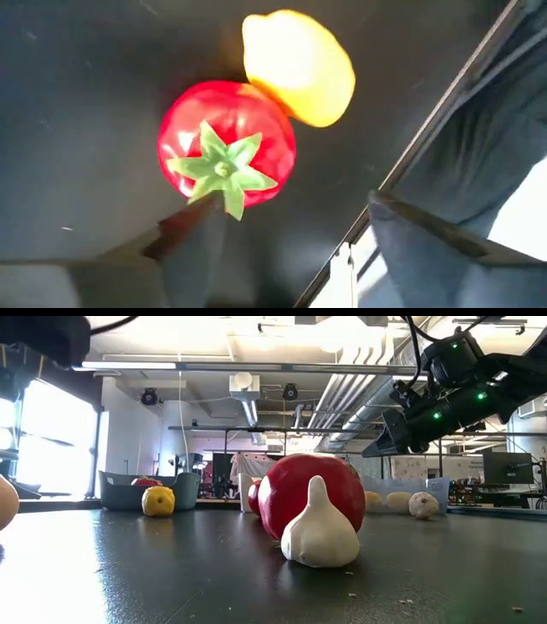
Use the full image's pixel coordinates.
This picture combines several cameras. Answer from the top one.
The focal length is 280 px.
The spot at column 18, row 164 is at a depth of 0.15 m.
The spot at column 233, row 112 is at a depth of 0.13 m.
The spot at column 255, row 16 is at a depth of 0.16 m.
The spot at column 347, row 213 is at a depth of 0.29 m.
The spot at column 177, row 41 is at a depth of 0.16 m.
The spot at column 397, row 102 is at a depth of 0.25 m.
